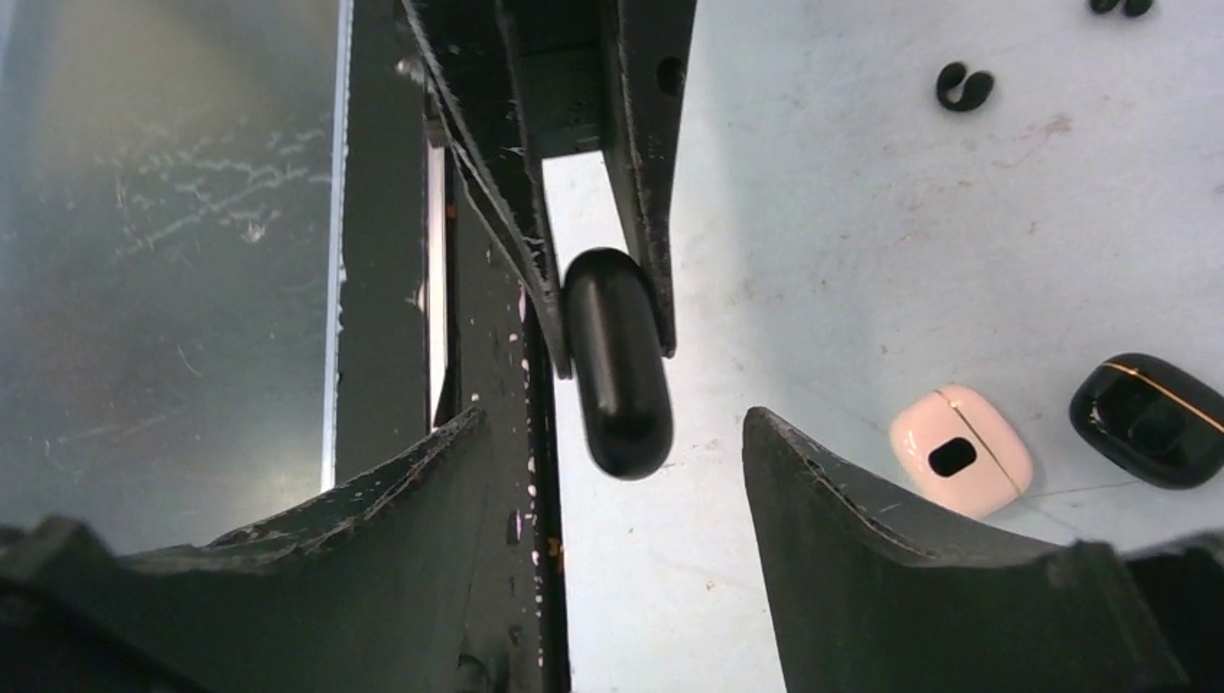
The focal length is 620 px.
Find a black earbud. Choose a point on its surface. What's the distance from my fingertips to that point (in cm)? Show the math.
Where the fingertips would meet: at (614, 422), depth: about 14.9 cm
Black earbud: at (979, 85), depth: about 30.5 cm
Forward = object depth - fingertip depth = 30.5 - 14.9 = 15.6 cm
Right of the fingertips: about 18.0 cm
Down from the fingertips: about -14.8 cm
Straight-line distance = sqrt(forward^2 + right^2 + down^2) = sqrt(15.6^2 + 18.0^2 + (-14.8)^2) = 28.0 cm
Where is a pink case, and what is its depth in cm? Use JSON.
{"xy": [954, 415], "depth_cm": 26.1}
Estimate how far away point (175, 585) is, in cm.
4.6
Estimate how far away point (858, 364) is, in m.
0.297
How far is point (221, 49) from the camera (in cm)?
46.2
